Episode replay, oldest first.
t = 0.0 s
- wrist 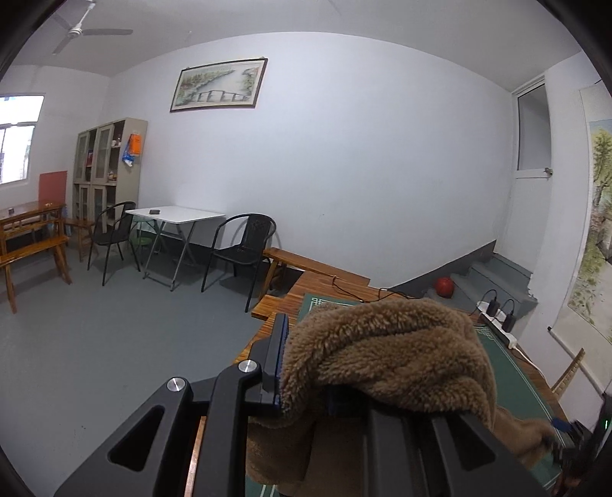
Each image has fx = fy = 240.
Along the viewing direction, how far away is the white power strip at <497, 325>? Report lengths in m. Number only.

0.68

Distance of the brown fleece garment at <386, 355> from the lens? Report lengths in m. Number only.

0.06

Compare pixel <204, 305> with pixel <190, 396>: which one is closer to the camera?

pixel <190, 396>

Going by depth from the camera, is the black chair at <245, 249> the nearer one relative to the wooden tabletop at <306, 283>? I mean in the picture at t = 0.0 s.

Nope

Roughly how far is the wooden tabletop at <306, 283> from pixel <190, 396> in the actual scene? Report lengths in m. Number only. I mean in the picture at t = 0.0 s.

0.79

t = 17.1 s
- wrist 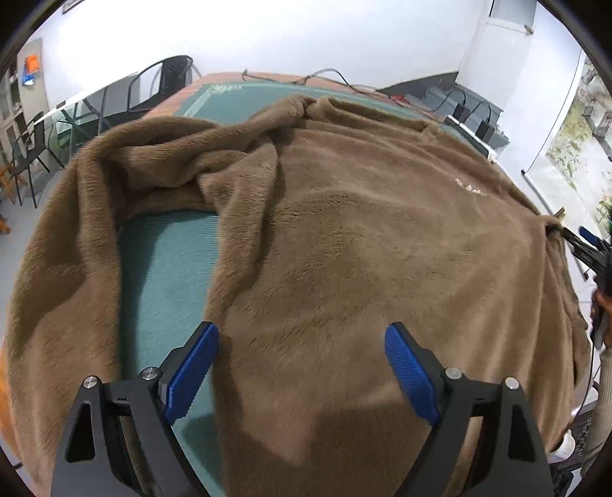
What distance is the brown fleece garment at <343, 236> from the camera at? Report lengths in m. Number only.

0.16

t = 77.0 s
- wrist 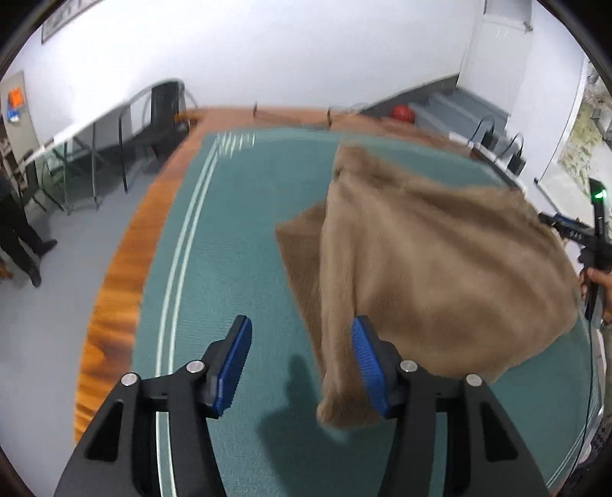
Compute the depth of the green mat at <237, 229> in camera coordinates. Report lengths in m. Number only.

0.24

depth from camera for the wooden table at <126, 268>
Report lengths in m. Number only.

0.20

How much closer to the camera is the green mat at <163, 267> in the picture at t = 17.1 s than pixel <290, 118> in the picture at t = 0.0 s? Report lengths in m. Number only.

1.82

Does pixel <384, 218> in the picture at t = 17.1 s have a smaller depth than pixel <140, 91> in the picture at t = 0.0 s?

Yep

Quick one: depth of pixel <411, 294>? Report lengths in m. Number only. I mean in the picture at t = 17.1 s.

0.14

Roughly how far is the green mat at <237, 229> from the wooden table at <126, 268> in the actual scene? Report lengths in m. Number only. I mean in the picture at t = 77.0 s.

0.13

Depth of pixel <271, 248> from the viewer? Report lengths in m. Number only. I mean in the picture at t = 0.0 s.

2.31

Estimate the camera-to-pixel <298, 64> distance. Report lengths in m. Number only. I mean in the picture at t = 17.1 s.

1.40

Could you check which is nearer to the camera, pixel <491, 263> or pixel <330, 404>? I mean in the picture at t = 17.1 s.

pixel <330, 404>

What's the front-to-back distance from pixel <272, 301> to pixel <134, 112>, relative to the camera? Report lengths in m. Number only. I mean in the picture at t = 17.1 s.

1.06

